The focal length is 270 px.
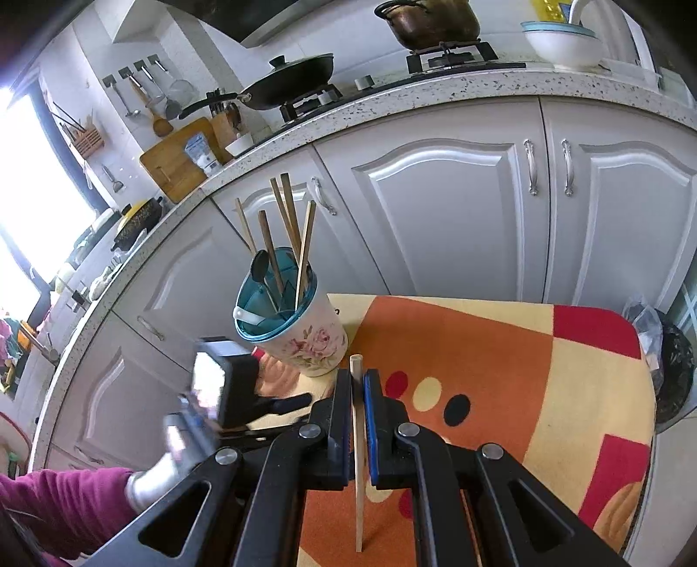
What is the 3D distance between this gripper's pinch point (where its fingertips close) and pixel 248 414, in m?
0.101

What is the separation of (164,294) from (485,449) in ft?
2.692

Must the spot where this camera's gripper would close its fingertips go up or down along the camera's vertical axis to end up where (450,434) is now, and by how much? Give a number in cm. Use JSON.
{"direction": "down", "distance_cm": 9.2}

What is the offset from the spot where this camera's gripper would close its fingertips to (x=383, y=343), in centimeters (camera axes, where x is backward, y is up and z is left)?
(-22.5, -0.8, -4.2)

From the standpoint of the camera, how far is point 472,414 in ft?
0.797

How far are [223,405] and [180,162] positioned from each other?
3.588ft

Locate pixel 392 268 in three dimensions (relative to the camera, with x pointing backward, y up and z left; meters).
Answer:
(-0.707, 0.111, -0.111)

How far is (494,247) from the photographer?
514 mm

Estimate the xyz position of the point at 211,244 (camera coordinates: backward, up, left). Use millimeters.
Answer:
(-761, 207, 448)

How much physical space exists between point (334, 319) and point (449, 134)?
363 millimetres

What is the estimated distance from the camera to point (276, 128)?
100.5 centimetres

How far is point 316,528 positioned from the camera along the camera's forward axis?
0.223 meters

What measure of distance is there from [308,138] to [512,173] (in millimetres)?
388

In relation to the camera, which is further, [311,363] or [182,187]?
[182,187]

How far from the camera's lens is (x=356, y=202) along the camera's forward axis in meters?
0.572

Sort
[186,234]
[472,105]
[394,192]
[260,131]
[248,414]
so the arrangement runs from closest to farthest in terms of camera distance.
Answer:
[248,414]
[472,105]
[394,192]
[186,234]
[260,131]

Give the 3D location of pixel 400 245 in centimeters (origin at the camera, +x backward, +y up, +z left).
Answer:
(-62.9, 15.5, -12.0)

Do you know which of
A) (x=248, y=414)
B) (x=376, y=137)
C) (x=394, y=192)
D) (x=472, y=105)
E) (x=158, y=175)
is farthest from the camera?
(x=158, y=175)

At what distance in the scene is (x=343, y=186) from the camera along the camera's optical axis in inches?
21.48

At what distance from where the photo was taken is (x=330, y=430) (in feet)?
0.266

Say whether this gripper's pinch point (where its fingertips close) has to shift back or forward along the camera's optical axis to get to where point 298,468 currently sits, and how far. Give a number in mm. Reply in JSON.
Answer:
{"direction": "back", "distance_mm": 66}

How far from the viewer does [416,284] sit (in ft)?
2.368

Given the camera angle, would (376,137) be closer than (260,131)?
Yes

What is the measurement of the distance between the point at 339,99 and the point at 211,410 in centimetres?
67.7

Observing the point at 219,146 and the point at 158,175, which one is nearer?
the point at 158,175

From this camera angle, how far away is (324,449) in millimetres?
76

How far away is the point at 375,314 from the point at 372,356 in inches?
2.76
